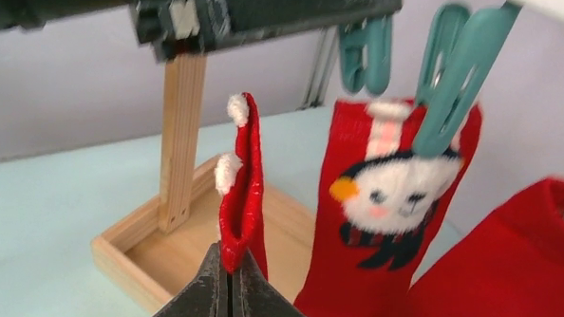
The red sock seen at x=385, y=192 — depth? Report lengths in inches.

It's roughly 7.1 inches from the lens.

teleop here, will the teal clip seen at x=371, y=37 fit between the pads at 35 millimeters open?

Yep

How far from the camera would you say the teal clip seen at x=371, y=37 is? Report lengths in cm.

Roughly 16.6 centimeters from the viewpoint.

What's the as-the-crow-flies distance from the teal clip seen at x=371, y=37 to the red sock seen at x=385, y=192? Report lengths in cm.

Around 6.5 centimeters.

